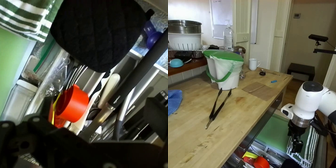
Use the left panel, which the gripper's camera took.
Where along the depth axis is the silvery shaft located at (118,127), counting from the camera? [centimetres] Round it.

Estimated at 45 centimetres.

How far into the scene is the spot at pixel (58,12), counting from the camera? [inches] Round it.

Approximately 13 inches.

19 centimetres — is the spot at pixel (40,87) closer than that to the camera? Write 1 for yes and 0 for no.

0

